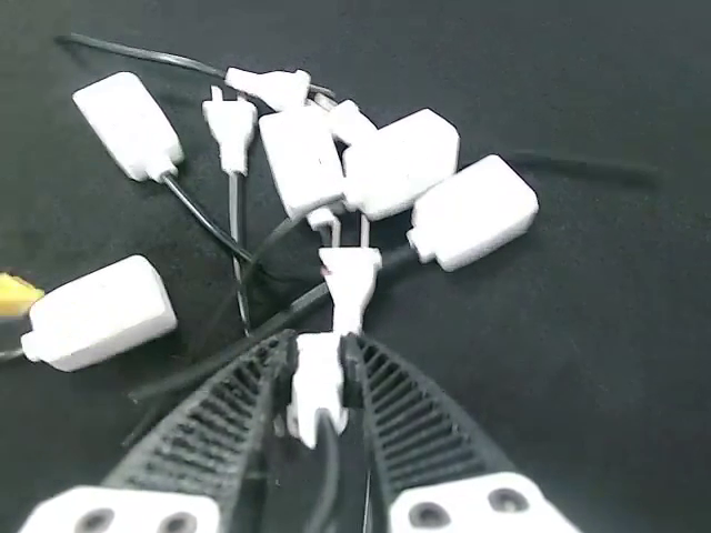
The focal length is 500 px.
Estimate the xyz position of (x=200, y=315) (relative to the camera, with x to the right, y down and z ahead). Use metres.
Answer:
(-0.064, 0.024, 0.216)

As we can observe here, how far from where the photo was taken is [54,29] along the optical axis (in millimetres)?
292

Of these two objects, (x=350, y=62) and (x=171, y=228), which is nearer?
(x=171, y=228)

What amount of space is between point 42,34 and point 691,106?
0.356m

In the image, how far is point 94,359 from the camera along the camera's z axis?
0.645 ft

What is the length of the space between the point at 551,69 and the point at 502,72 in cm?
2.6

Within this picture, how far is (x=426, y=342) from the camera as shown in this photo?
210 millimetres

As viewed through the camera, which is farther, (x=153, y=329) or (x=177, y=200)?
(x=177, y=200)

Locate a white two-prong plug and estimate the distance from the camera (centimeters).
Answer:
(346, 277), 20.5 centimeters

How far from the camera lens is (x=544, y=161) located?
246 millimetres

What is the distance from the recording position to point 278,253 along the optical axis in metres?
0.228

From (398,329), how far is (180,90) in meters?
0.172

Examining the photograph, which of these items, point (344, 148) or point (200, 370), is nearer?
point (200, 370)

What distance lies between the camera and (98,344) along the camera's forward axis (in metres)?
0.192

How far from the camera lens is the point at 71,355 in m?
0.190

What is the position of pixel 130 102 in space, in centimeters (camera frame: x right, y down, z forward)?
(-10.4, -7.5, 24.2)

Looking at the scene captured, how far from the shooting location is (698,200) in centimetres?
23.5

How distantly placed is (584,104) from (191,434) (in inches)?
9.88
